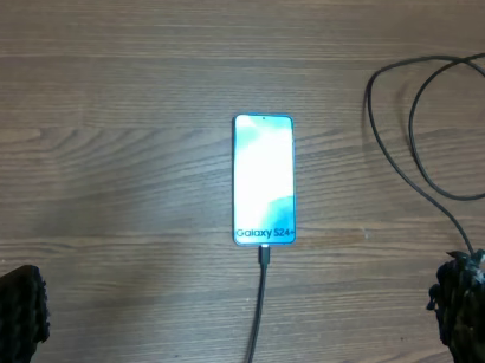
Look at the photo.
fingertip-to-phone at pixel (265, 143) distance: 38.7cm
